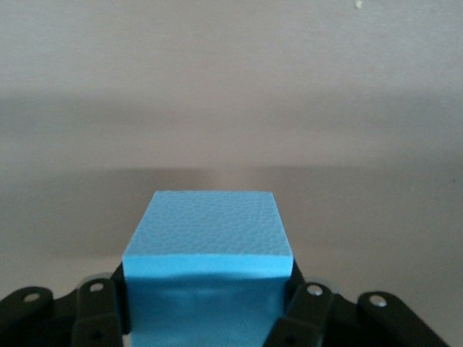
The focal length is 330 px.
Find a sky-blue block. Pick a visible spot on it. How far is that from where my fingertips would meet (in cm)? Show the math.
Where the fingertips would meet: pixel (212, 270), depth ≈ 16.4 cm
Sky-blue block: pixel (209, 258), depth ≈ 12.3 cm
Forward = object depth - fingertip depth = 12.3 - 16.4 = -4.1 cm
Right of the fingertips ≈ 0.1 cm
Down from the fingertips ≈ -2.0 cm
Total distance = sqrt(forward^2 + right^2 + down^2) = sqrt((-4.1)^2 + 0.1^2 + (-2.0)^2) = 4.6 cm
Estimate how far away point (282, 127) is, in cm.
25.6
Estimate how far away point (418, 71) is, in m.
0.252
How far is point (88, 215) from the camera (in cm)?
26.6
